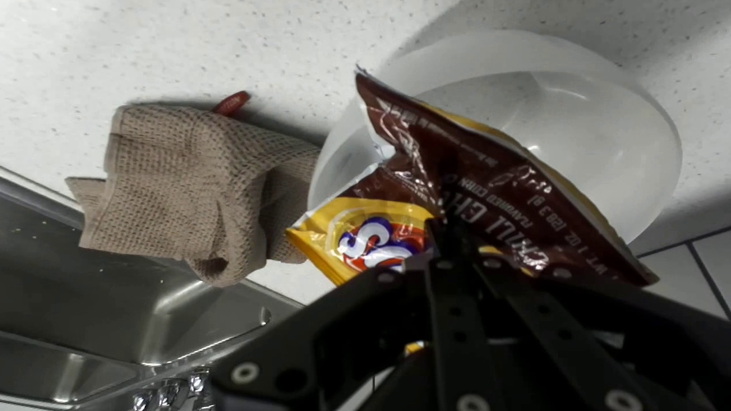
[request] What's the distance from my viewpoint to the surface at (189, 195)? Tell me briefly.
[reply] I'd say 300 millimeters.
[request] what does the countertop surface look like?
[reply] It's a whitish surface with small dark speckles.
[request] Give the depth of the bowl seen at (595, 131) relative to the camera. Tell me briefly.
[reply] 270 millimeters, roughly.
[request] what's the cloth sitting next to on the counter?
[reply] The cloth is on the counter beside the metal sink, to the left of the bowl.
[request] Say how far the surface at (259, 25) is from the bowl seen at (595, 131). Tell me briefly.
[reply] ~218 millimeters
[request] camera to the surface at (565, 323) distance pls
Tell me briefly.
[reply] The surface at (565, 323) sits about 95 millimeters away.
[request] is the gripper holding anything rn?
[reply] Yes, it's holding a brown and yellow snack bag.
